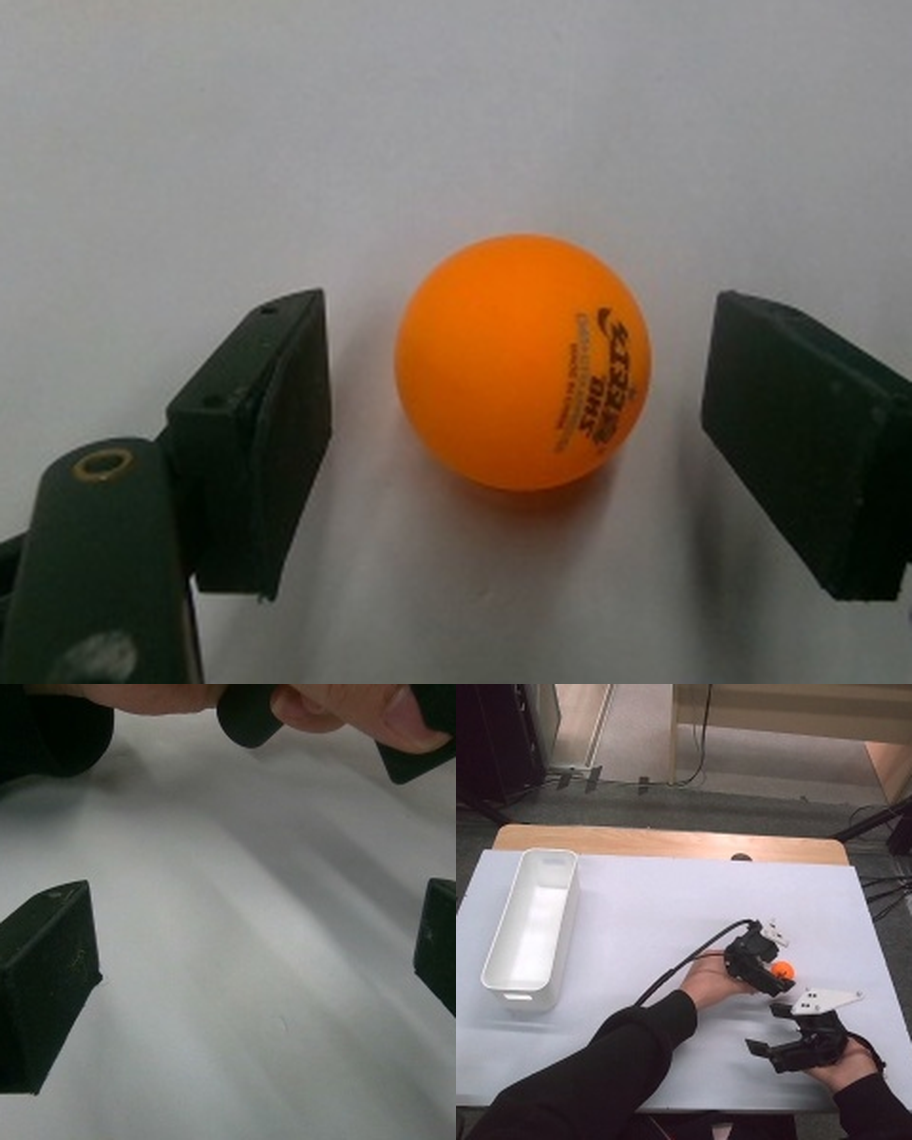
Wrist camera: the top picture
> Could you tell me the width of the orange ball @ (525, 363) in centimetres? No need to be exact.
4
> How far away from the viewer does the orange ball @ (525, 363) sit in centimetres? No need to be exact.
9
